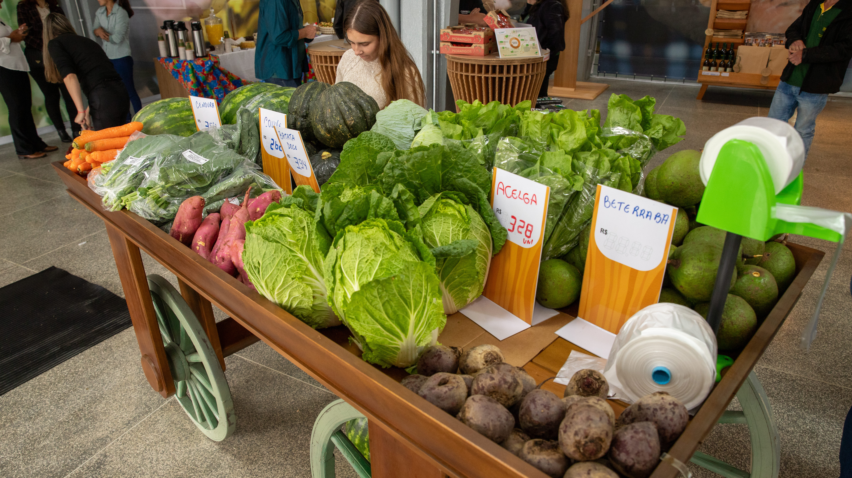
distance between the plastic bag of greens at 182,175 and the sweet potato at 231,237 (feet):
1.4
the pile of sweet potatoes at 221,230/the orange striped price card at 520,242 farther from lens:
pile of sweet potatoes
the sweet potato at 231,237 tip-to-tip length (feet):
0.7
the white plastic bag roll at 664,355 camera range (feet):
3.2
the pile of sweet potatoes at 221,230 width across (feet):
0.9
physical length of the orange striped price card at 520,242 (feet):
1.0
